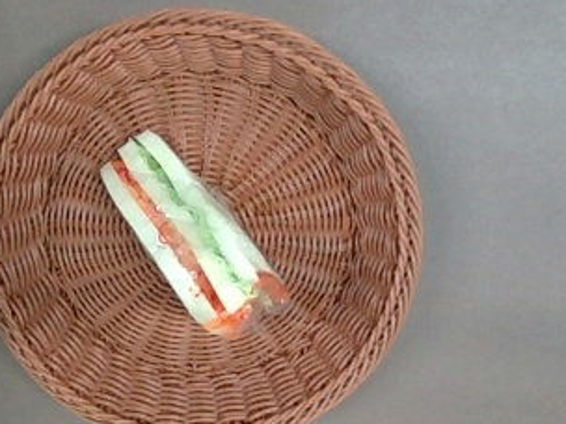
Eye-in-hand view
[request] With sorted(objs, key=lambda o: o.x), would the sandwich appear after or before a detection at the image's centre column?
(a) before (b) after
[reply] a
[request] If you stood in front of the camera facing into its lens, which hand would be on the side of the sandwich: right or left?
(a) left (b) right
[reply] b
